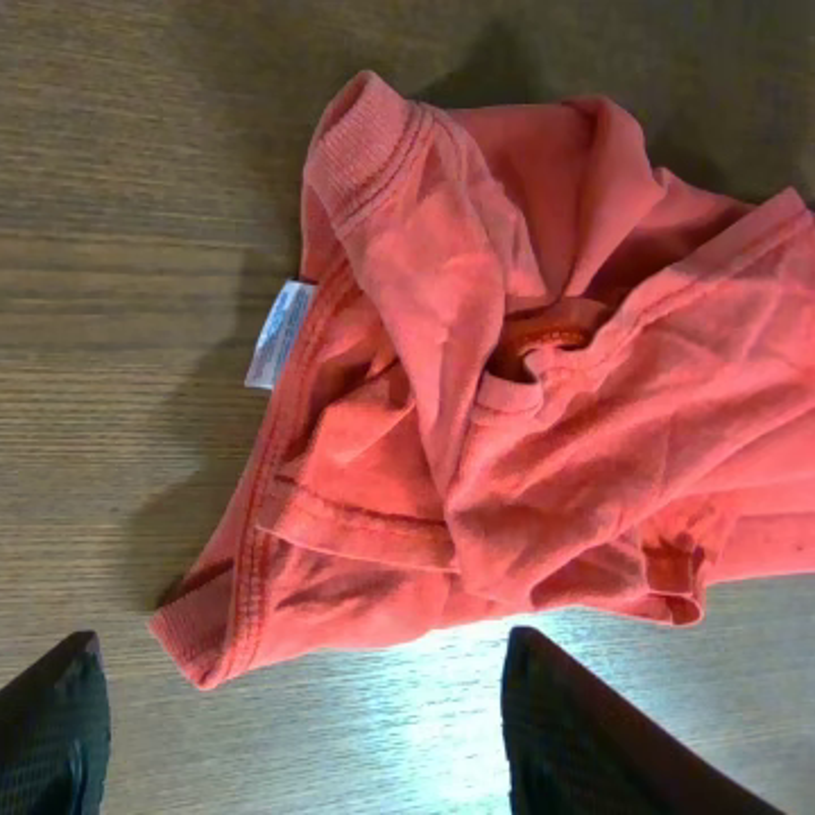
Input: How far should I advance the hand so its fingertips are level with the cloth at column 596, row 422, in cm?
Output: 12.3 cm
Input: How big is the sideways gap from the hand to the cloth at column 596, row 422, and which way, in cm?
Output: right 8.5 cm
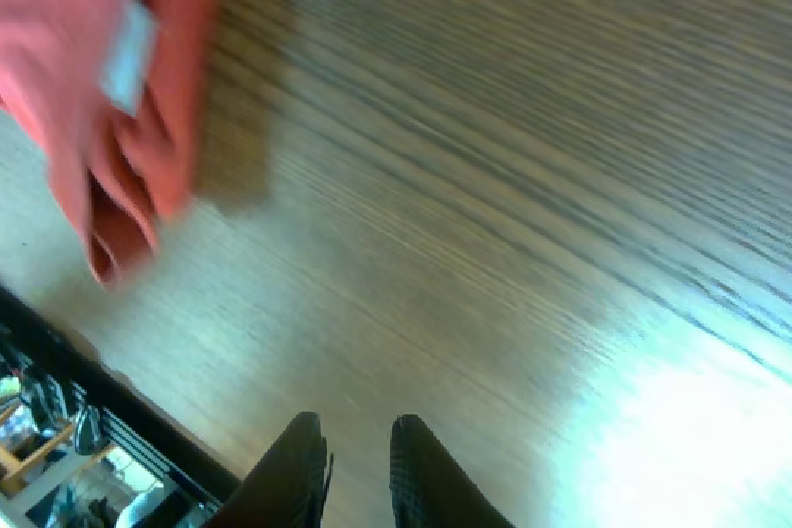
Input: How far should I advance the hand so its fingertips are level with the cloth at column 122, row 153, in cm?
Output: 14.2 cm
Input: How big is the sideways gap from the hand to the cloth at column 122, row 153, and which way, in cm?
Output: left 10.6 cm
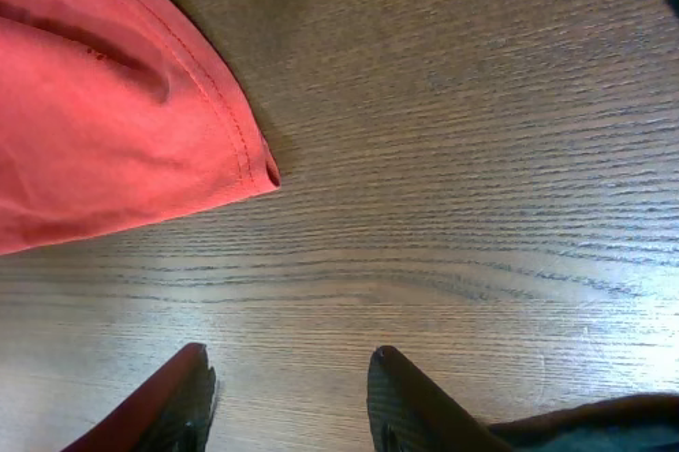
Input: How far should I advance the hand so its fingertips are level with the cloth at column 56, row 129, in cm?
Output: 14.9 cm
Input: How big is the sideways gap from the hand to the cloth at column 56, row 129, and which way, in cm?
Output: left 12.0 cm
